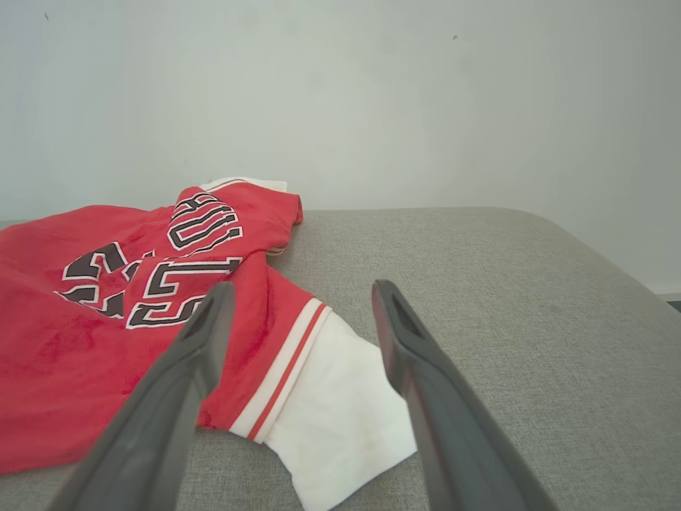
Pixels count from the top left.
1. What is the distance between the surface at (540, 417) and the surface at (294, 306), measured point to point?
15.8 cm.
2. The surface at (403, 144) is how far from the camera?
60.1 cm.
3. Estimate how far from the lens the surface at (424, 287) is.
29.9 cm.
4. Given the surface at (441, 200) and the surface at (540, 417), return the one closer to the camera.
The surface at (540, 417).
